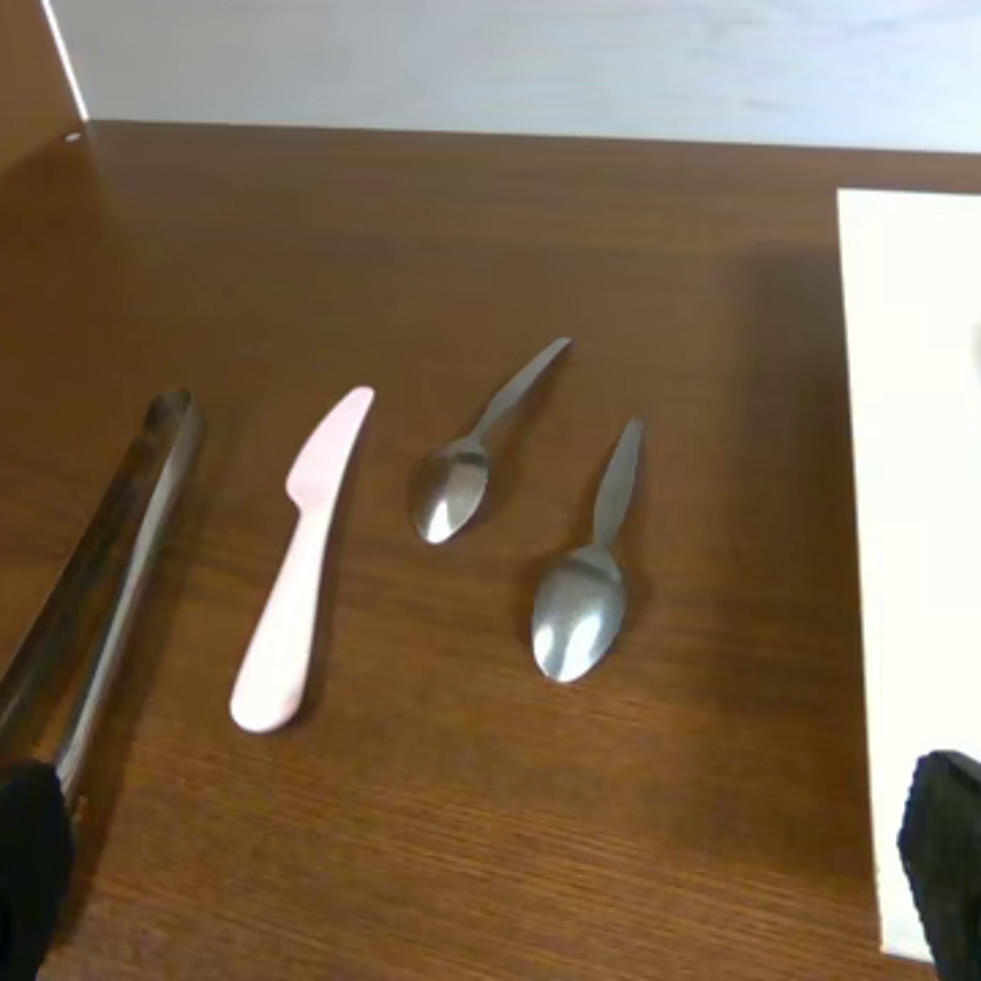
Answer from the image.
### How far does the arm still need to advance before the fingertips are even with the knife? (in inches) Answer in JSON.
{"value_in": 7.9}

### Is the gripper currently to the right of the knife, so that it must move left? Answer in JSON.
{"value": true}

